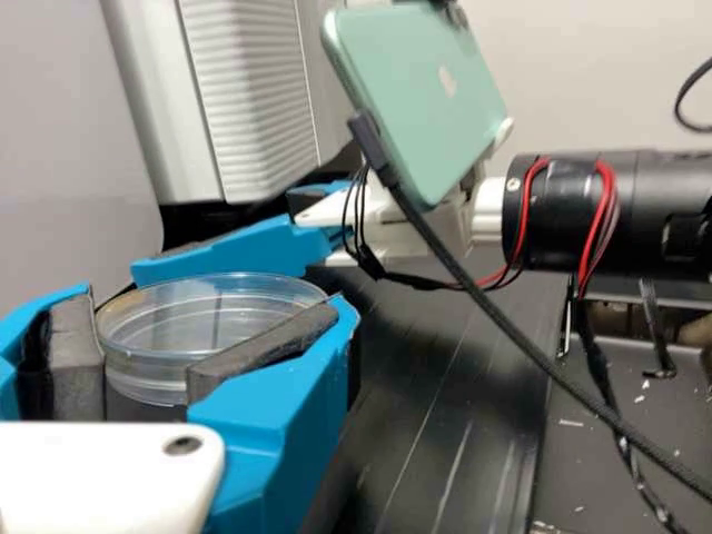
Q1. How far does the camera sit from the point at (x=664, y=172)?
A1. 7.9 in.

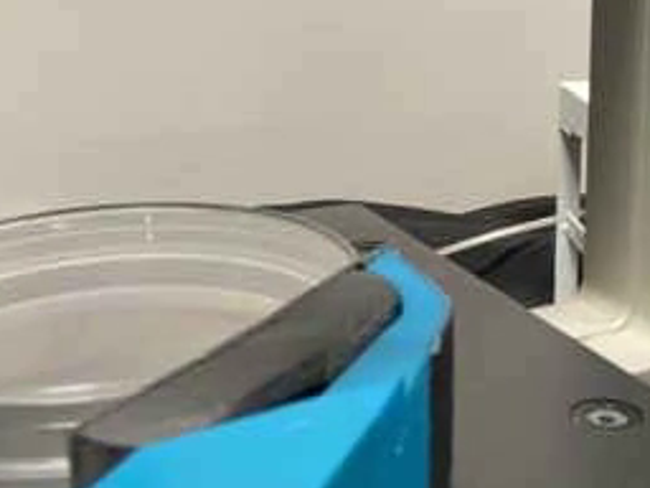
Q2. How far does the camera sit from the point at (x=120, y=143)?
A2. 38.6 in.

